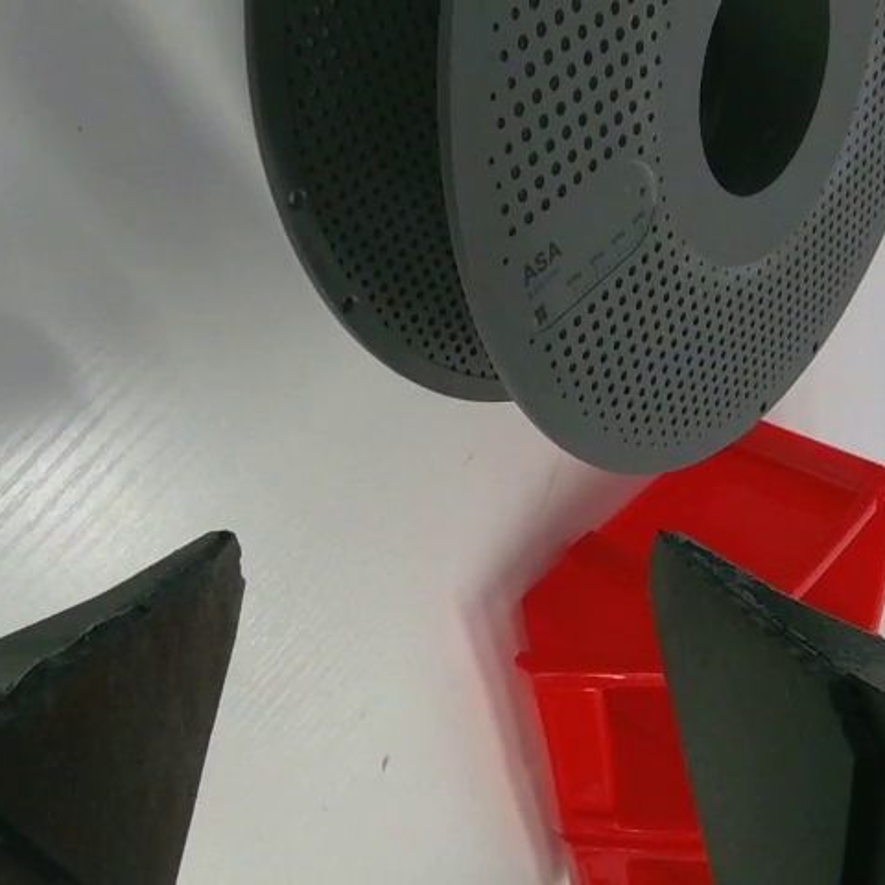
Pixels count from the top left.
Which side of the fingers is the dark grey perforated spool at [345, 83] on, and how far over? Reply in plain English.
Measured sideways from the fingers, the position of the dark grey perforated spool at [345, 83] is 23 mm to the left.
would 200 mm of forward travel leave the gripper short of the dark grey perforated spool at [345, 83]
nope
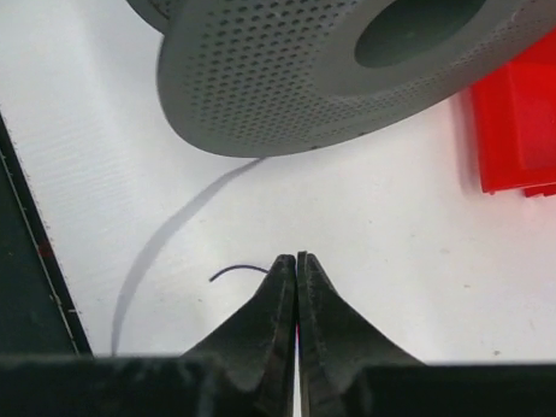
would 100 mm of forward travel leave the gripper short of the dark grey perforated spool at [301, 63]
nope
